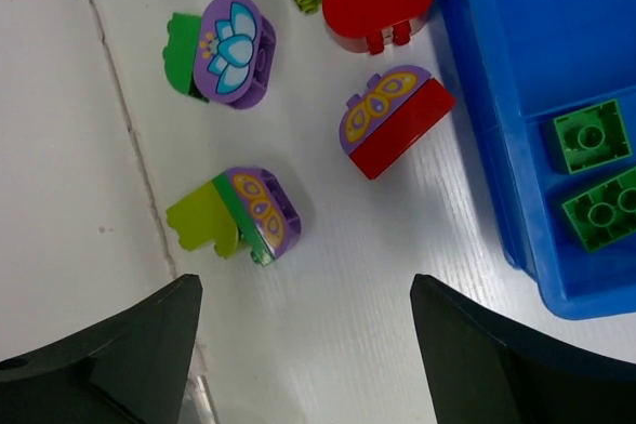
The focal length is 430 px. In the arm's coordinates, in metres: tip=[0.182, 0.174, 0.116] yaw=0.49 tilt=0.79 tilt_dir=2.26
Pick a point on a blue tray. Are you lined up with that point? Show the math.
Blue tray: pixel (551, 34)
Spot straight below the gripper: (347, 238)
Gap right in the picture ≈ 0.117 m
Gap up in the picture ≈ 0.120 m
Picture right, in the arm's axes = (cos(yaw), sin(yaw)) = (cos(0.49), sin(0.49)) = (0.882, 0.471)
Picture up, in the arm's axes = (-sin(yaw), cos(yaw)) = (-0.471, 0.882)
Move = gap right * picture right + gap up * picture up = 0.117 * (0.882, 0.471) + 0.120 * (-0.471, 0.882) = (0.047, 0.161) m
Target = tip + move = (0.182, 0.174) + (0.047, 0.161) = (0.229, 0.335) m
Length of the move = sqrt(0.047^2 + 0.161^2) = 0.168 m
Lined up (within 0.02 m)? 0.168 >= 0.02, so no
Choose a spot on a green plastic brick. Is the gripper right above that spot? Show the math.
Green plastic brick: pixel (613, 210)
Spot straight below the gripper: (347, 238)
Gap right in the picture ≈ 0.145 m
Gap up in the picture ≈ 0.021 m
Picture right, in the arm's axes = (cos(yaw), sin(yaw)) = (cos(0.49), sin(0.49)) = (0.882, 0.471)
Picture up, in the arm's axes = (-sin(yaw), cos(yaw)) = (-0.471, 0.882)
Move = gap right * picture right + gap up * picture up = 0.145 * (0.882, 0.471) + 0.021 * (-0.471, 0.882) = (0.118, 0.087) m
Target = tip + move = (0.182, 0.174) + (0.118, 0.087) = (0.300, 0.261) m
Length of the move = sqrt(0.118^2 + 0.087^2) = 0.147 m
Lined up (within 0.02 m)? 0.147 >= 0.02, so no
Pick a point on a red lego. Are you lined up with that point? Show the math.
Red lego: pixel (405, 102)
Spot straight below the gripper: (347, 238)
Gap right in the picture ≈ 0.035 m
Gap up in the picture ≈ 0.081 m
Picture right, in the arm's axes = (cos(yaw), sin(yaw)) = (cos(0.49), sin(0.49)) = (0.882, 0.471)
Picture up, in the arm's axes = (-sin(yaw), cos(yaw)) = (-0.471, 0.882)
Move = gap right * picture right + gap up * picture up = 0.035 * (0.882, 0.471) + 0.081 * (-0.471, 0.882) = (-0.007, 0.088) m
Target = tip + move = (0.182, 0.174) + (-0.007, 0.088) = (0.175, 0.262) m
Length of the move = sqrt((-0.007)^2 + 0.088^2) = 0.088 m
Lined up (within 0.02 m)? 0.088 >= 0.02, so no
